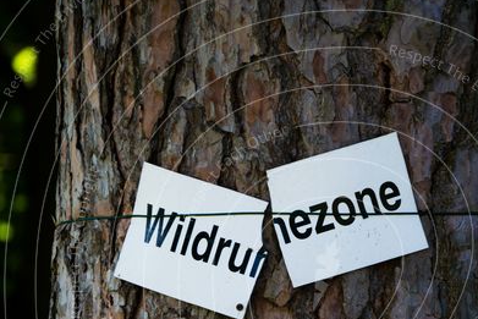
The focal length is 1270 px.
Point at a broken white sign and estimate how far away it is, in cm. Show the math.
Pixel: (345, 210)
Opposite edges: (278, 237), (410, 182)
Apparent size = √((410 - 278)² + (237 - 182)²) = 143 px
Real size ≈ 14.3 cm
Distance from the camera = focal length · real size / apparent size = 1270 · 14.3 / 143 = 127.0 cm
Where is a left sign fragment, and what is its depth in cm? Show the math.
Pixel: (193, 241)
Opposite edges: (136, 202), (254, 282)
Apparent size = √((254 - 136)² + (282 - 202)²) = 143 px
Real size ≈ 14.5 cm
Distance from the camera = focal length · real size / apparent size = 1270 · 14.5 / 143 = 128.8 cm
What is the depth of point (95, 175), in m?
1.34
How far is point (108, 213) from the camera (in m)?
1.33
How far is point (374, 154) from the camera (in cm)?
127.0
